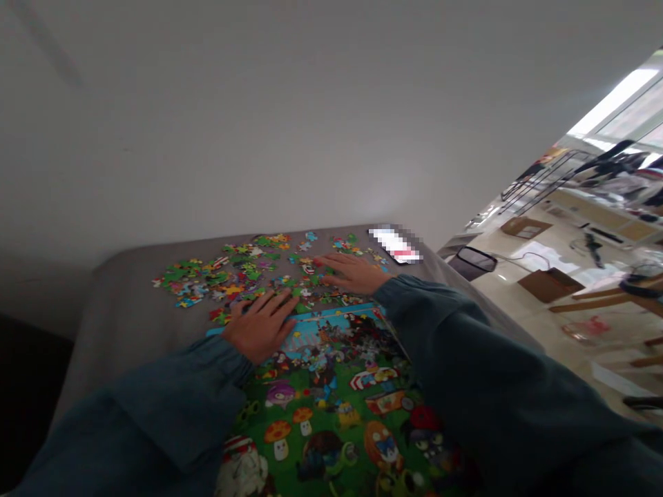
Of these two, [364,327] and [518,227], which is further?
[518,227]

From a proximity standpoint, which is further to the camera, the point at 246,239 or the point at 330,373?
the point at 246,239

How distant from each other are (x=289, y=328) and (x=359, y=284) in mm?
142

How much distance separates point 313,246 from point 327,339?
0.27m

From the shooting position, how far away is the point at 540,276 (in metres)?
1.72

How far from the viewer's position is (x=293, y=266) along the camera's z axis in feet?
1.50

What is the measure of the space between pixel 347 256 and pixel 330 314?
14.4cm

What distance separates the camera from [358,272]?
1.247ft

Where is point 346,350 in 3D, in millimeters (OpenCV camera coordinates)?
(22, 208, 339)

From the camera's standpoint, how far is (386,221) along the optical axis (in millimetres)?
662

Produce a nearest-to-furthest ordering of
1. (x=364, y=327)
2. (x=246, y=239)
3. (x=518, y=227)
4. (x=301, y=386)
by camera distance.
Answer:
(x=301, y=386) → (x=364, y=327) → (x=246, y=239) → (x=518, y=227)

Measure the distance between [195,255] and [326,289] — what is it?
26.8 centimetres

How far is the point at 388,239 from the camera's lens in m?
0.64

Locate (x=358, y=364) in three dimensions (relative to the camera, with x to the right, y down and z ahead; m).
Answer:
(0.038, 0.226, 0.325)

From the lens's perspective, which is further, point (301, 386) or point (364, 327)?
point (364, 327)

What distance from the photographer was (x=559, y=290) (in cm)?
159.7

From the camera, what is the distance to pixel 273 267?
0.44m

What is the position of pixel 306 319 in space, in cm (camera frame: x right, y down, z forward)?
(-4.2, 15.9, 37.0)

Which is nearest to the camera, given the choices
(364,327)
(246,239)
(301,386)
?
(301,386)

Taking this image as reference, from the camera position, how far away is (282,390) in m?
0.28

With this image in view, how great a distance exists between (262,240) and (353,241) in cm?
22.5

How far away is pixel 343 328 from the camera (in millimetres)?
368

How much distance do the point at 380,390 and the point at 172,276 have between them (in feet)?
1.29
